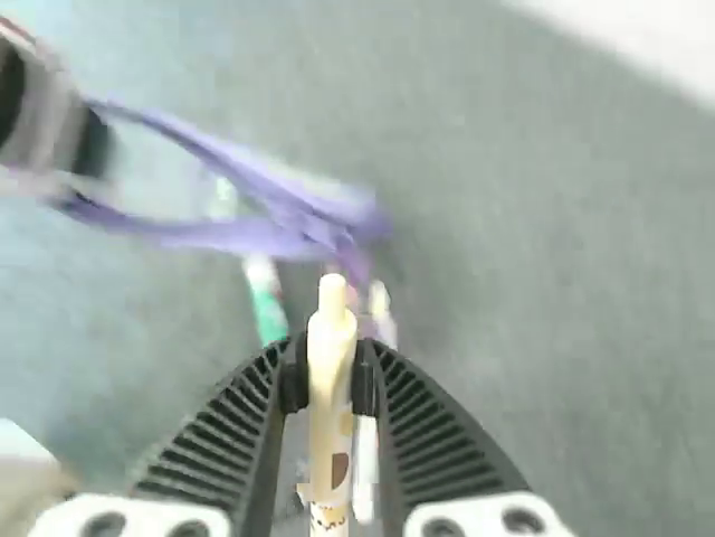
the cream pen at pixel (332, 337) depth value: 12.2 cm
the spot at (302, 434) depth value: 30.9 cm
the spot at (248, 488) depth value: 8.2 cm
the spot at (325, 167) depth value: 39.2 cm
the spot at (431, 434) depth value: 9.6 cm
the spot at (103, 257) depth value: 35.4 cm
